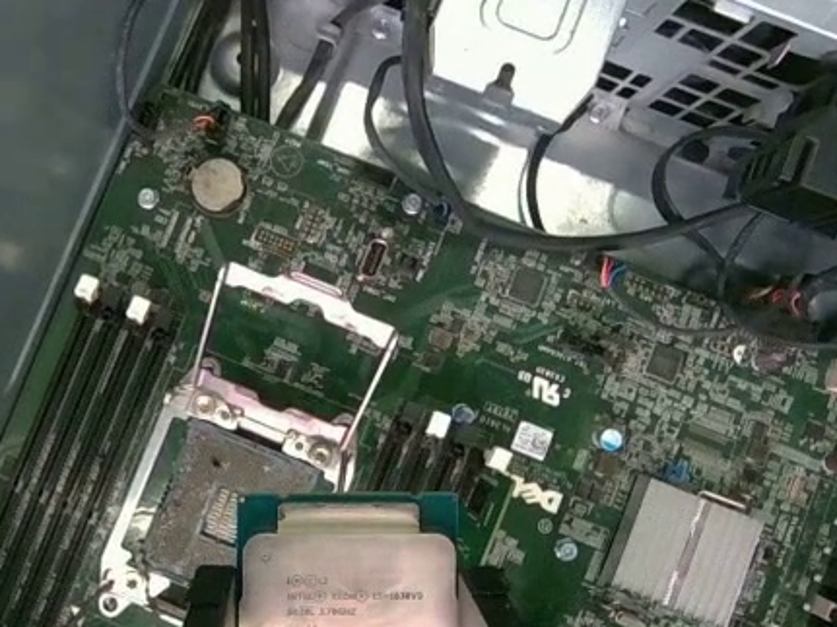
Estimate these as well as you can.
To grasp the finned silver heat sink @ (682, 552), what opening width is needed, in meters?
0.047 meters wide.
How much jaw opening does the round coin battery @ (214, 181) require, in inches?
0.8 inches wide.
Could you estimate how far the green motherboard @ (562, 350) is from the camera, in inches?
I'd estimate 11.4 inches.
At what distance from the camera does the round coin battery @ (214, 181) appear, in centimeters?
It's 29.0 centimeters away.
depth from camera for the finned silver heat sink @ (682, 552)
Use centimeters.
I'd estimate 27.3 centimeters.
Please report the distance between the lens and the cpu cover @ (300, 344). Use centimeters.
Approximately 29.0 centimeters.
